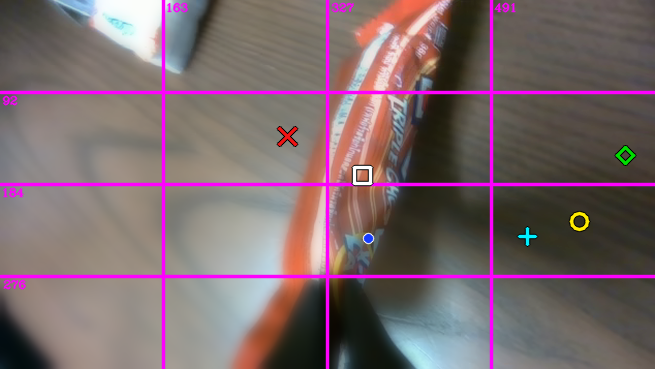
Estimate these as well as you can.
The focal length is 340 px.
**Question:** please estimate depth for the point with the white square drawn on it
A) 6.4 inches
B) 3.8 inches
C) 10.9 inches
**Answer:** B

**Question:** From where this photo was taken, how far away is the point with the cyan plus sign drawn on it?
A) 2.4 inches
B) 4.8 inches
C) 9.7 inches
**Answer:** B

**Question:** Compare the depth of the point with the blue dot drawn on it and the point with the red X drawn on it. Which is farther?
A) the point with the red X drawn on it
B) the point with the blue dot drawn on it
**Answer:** A

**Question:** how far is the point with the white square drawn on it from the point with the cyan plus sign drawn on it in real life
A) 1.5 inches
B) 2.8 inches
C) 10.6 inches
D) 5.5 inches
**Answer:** B

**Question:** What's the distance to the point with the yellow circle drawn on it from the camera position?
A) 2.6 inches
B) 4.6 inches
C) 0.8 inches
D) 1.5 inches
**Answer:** B

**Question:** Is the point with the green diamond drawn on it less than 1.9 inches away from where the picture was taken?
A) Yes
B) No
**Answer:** B

